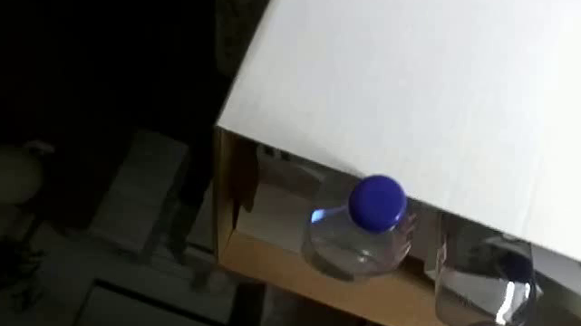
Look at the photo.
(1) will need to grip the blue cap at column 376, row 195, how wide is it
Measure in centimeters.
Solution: 3 centimeters
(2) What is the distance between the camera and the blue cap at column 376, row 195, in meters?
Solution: 0.34 meters
